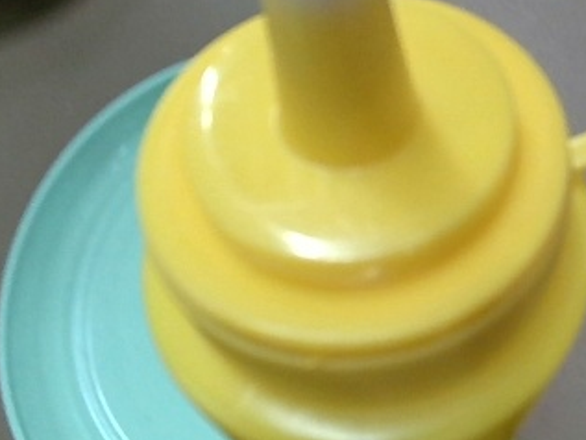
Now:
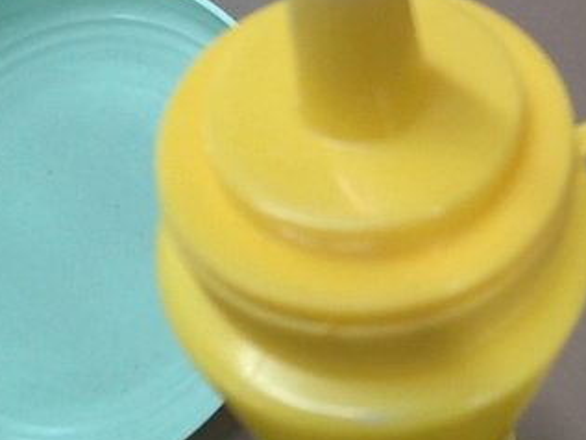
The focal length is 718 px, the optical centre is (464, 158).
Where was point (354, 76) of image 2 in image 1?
moved
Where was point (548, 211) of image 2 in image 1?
moved
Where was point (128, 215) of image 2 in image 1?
hidden
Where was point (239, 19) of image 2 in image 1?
hidden
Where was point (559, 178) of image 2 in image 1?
moved
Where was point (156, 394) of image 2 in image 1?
out of view
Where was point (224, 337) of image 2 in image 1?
on the gripper
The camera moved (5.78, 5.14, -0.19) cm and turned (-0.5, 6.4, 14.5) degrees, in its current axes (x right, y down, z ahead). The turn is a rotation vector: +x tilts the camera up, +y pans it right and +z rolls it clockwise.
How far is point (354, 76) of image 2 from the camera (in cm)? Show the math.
In image 1: it moved, so can't triangulate
Depth by eye: about 5.9 cm
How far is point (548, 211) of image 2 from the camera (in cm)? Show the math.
In image 1: it moved, so can't triangulate
Depth by eye: about 6.5 cm
